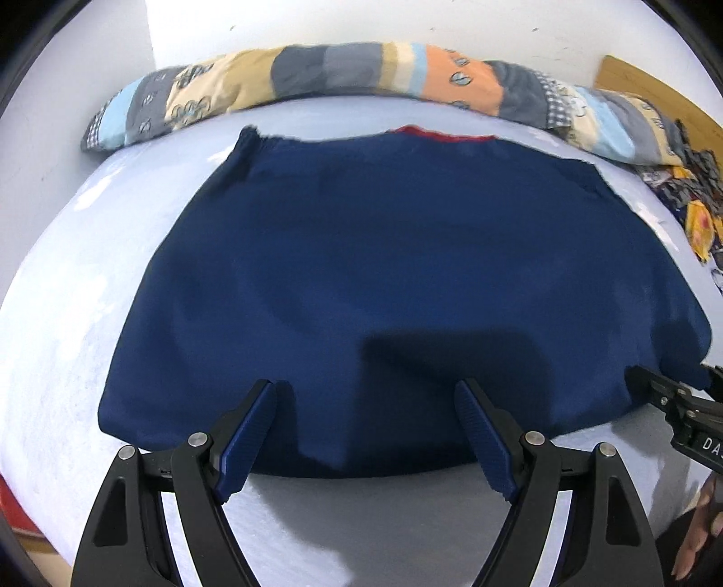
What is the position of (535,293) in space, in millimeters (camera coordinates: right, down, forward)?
(100, -9, 142)

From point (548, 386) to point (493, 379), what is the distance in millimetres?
33

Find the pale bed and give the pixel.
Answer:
(68, 294)

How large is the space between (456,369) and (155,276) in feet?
0.637

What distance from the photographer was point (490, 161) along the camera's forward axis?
23.3 centimetres

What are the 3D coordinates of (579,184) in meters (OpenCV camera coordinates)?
(0.263, -0.153, 0.242)

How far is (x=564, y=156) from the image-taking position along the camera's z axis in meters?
0.361

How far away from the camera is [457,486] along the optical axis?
0.354 ft

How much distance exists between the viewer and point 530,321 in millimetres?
133

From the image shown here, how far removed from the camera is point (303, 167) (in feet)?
0.715

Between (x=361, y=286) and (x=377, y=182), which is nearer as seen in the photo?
(x=361, y=286)

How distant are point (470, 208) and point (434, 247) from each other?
5.7 cm

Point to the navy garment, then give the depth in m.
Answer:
[384,270], 0.149 m

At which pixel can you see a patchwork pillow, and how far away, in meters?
(316,72), 0.380 meters

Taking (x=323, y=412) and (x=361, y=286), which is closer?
(x=323, y=412)

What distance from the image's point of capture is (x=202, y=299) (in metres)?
0.140

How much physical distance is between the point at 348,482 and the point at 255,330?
8.6 cm

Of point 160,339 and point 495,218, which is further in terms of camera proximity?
point 495,218

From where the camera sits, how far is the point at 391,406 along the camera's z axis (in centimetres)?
11.5

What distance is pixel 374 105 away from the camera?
404 mm
